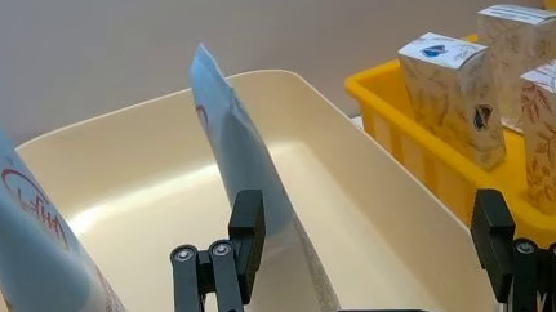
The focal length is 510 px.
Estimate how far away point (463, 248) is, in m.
0.234
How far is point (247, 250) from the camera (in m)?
0.162
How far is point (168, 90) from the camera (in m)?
0.442
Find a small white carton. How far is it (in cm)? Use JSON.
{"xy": [446, 70], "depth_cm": 34.2}
